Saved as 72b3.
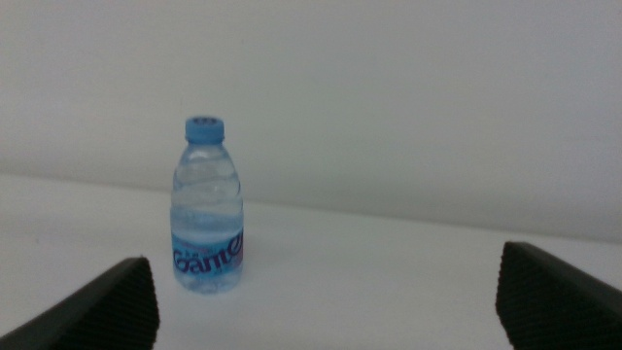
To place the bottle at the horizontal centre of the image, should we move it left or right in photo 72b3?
Right.
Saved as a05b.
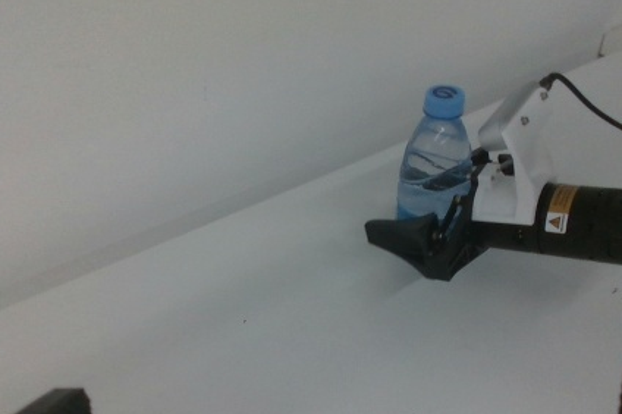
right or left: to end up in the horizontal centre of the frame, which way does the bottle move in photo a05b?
Left.
